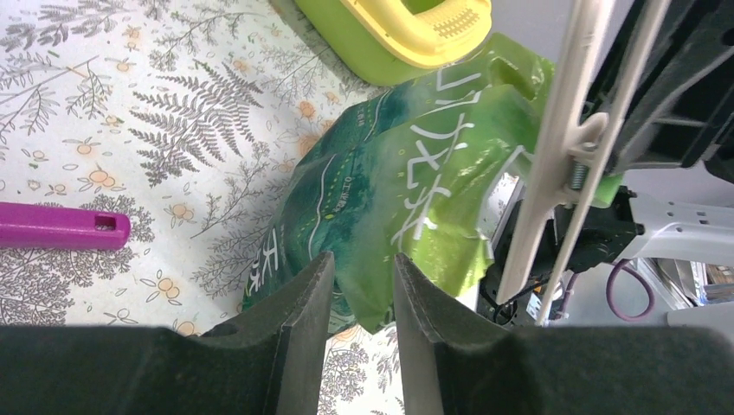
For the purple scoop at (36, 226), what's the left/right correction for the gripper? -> left: 19.6 centimeters
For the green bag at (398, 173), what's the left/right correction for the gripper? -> right: 1.9 centimeters
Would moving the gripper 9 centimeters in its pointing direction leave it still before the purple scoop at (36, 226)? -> no
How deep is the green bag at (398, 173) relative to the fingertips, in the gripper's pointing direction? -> 6.9 centimeters
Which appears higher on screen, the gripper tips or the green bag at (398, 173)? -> the green bag at (398, 173)
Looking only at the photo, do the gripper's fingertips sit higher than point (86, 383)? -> yes
